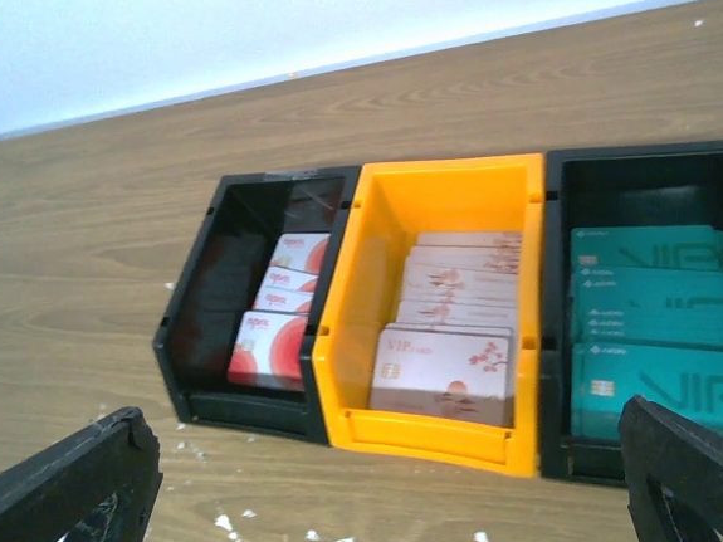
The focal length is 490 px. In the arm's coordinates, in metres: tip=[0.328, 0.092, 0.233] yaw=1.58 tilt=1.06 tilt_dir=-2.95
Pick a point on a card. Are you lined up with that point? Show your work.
Card: pixel (428, 374)
Going straight down, the gripper lands at: (516, 525)
Error right in the picture: about -0.041 m
Error up in the picture: about 0.087 m
Picture right, in the arm's axes = (cos(yaw), sin(yaw)) = (cos(1.58), sin(1.58)) = (-0.009, 1.000)
Picture up, in the arm's axes = (-sin(yaw), cos(yaw)) = (-1.000, -0.009)
Move = error right * picture right + error up * picture up = -0.041 * (-0.009, 1.000) + 0.087 * (-1.000, -0.009) = (-0.087, -0.042) m
Target = tip + move = (0.328, 0.092) + (-0.087, -0.042) = (0.241, 0.050) m
Length of the move = sqrt((-0.087)^2 + (-0.042)^2) = 0.097 m
Lined up (within 0.02 m)? 0.097 >= 0.02, so no
